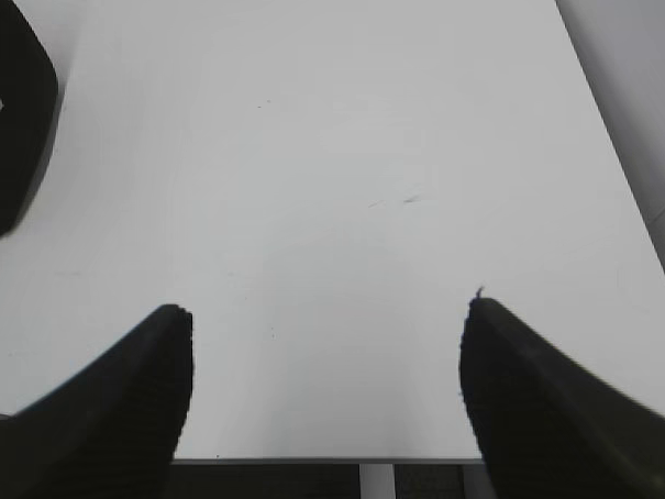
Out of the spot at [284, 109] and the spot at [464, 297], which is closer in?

The spot at [464, 297] is closer.

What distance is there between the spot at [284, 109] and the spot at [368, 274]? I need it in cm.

The distance is about 16.7cm.

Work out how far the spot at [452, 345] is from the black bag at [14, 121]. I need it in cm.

Somewhere around 33.5cm.

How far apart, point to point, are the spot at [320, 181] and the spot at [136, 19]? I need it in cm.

24.5cm

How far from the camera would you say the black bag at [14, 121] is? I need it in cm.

It's about 37.6cm away.

